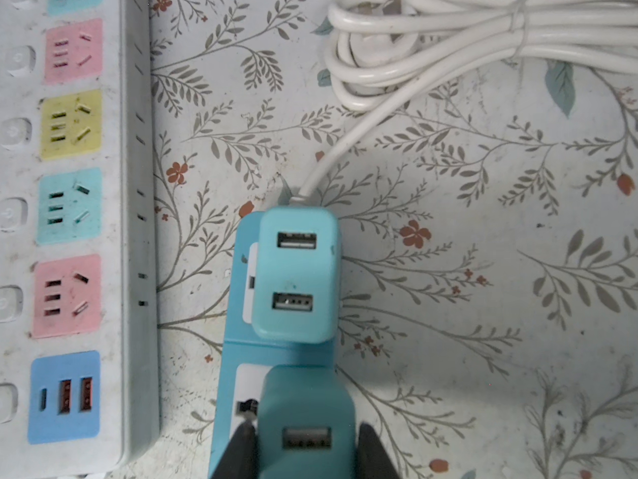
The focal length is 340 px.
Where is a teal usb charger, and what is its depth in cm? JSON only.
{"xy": [299, 239], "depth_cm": 10.9}
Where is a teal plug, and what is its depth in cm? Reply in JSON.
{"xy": [306, 425], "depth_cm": 8.6}
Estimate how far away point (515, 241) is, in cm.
17.3
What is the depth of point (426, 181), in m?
0.184
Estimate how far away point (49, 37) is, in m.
0.191
